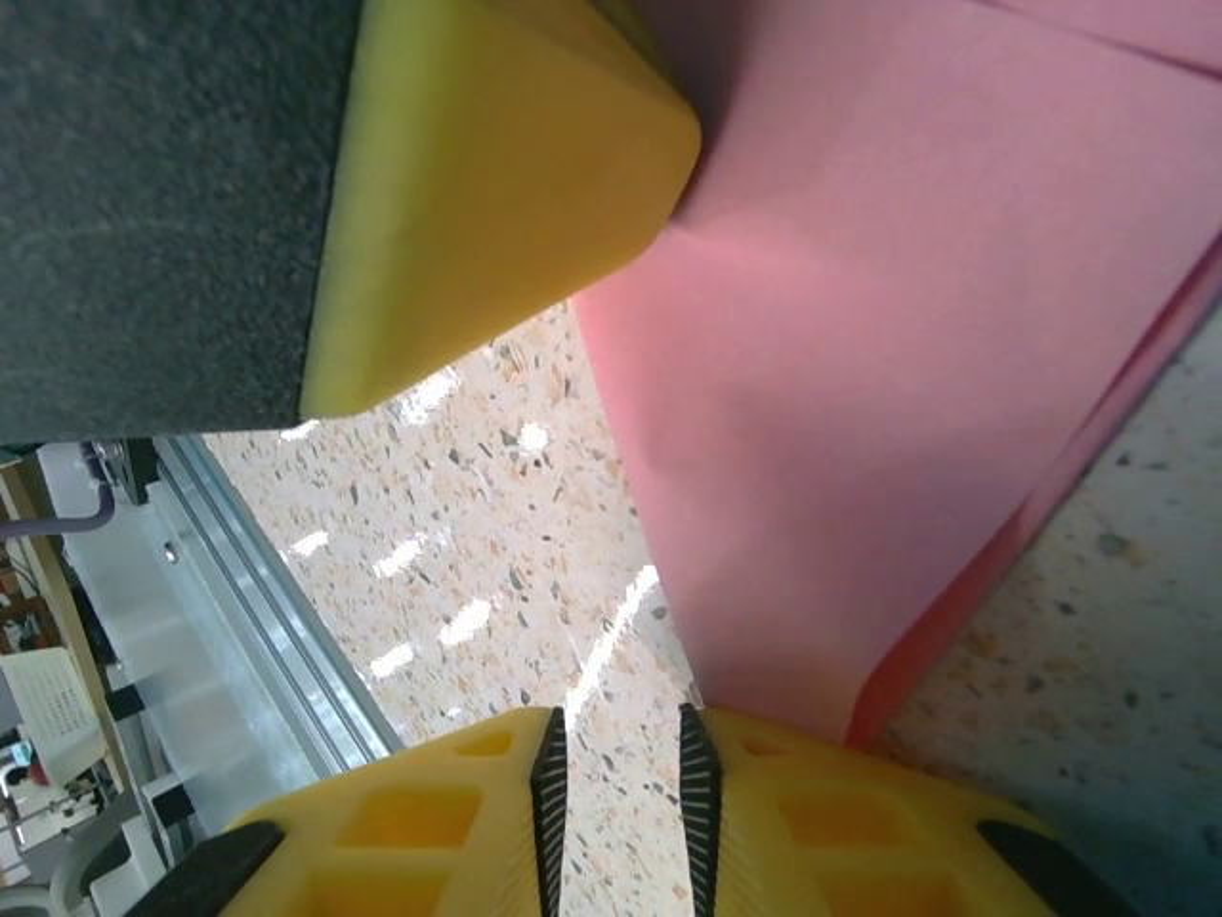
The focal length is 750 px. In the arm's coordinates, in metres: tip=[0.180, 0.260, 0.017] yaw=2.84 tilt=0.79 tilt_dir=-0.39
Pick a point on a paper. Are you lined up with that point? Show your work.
Paper: pixel (898, 383)
Where the gripper would land if it went straight down: (687, 697)
Error right in the image ≈ 0.023 m
Error up in the image ≈ 0.049 m
Image right, in the arm's axes = (cos(yaw), sin(yaw)) = (cos(2.84), sin(2.84)) = (-0.955, 0.297)
Image up, in the arm's axes = (-sin(yaw), cos(yaw)) = (-0.297, -0.955)
Move = error right × image right + error up × image up = 0.023 × (-0.955, 0.297) + 0.049 × (-0.297, -0.955) = (-0.037, -0.040) m
New position = tip + move = (0.180, 0.260) + (-0.037, -0.040) = (0.143, 0.220) m
Distance to move = √((-0.037)² + (-0.040)²) = 0.054 m
Lined up (within 0.02 m)? 0.054 ≥ 0.02, so no
